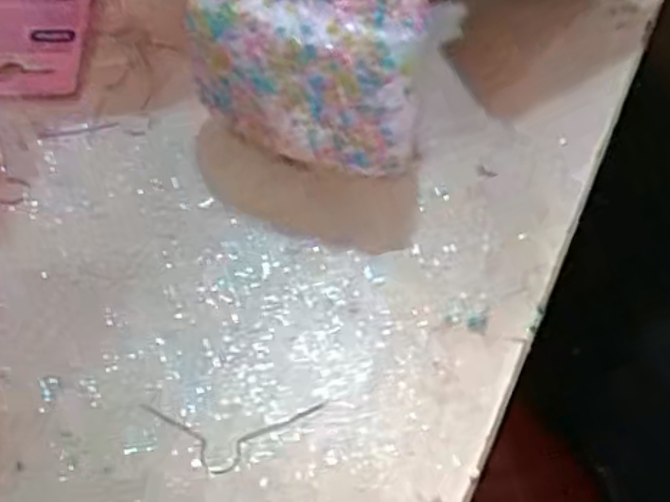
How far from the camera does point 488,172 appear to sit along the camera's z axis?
0.269m

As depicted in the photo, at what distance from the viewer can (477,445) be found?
0.215 m

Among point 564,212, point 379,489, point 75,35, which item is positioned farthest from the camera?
point 75,35

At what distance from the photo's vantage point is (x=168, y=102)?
283mm

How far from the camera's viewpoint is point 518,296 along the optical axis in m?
0.241

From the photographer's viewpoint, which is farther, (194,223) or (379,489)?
(194,223)

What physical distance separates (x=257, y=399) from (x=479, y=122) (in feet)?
0.384

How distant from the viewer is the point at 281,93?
0.243 metres

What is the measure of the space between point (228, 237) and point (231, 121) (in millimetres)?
38

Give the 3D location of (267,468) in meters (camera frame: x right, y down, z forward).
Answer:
(-0.016, 0.053, 0.212)

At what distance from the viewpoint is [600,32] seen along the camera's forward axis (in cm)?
30.7

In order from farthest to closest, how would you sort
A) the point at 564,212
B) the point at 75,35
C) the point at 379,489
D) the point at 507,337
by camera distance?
the point at 75,35, the point at 564,212, the point at 507,337, the point at 379,489

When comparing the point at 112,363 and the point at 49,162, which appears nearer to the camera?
the point at 112,363

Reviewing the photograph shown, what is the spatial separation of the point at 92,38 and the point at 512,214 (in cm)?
15.0

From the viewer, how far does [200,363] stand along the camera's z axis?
0.228 m

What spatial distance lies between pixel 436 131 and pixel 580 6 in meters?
0.081

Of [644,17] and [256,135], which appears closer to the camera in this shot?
[256,135]

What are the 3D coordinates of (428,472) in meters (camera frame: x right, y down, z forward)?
(0.022, 0.053, 0.211)

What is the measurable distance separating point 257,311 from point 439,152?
78 mm

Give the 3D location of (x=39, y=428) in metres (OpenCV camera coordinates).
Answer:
(-0.074, 0.044, 0.215)

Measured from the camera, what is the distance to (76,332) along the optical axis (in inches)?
9.14

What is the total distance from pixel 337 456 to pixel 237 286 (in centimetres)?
5.6

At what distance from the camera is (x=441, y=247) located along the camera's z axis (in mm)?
251
